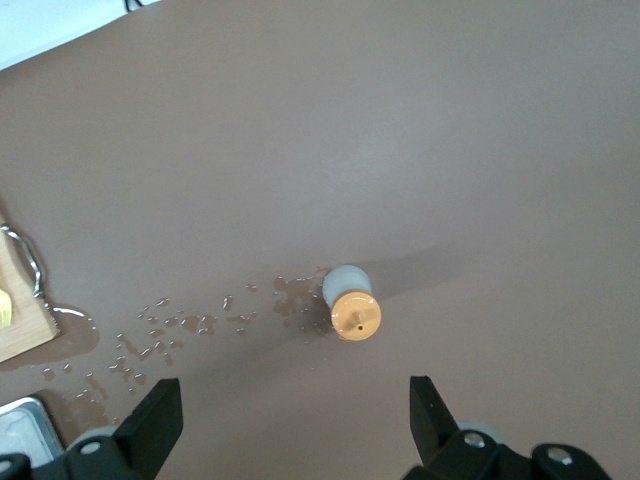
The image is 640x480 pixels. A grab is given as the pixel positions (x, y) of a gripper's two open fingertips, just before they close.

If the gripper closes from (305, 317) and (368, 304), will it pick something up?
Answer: No

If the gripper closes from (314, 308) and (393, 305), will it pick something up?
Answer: Yes

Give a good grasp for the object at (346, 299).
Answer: [[322, 321], [385, 299]]

